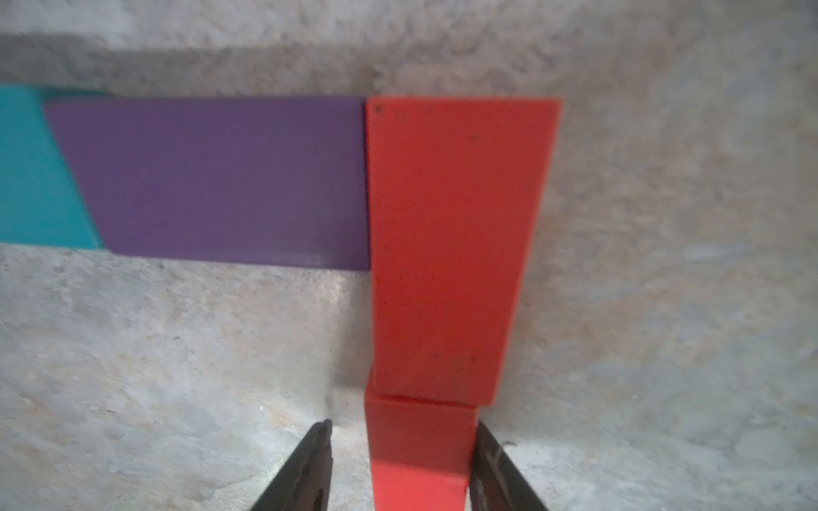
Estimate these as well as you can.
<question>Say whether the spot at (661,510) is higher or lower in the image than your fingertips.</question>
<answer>Lower.</answer>
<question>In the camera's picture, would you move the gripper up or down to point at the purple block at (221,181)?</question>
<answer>Up.</answer>
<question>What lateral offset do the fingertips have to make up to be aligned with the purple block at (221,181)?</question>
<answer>Left by 3.4 cm.</answer>
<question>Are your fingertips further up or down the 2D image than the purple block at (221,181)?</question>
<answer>Down.</answer>
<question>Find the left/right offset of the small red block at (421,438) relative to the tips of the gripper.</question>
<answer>Right by 0.6 cm.</answer>
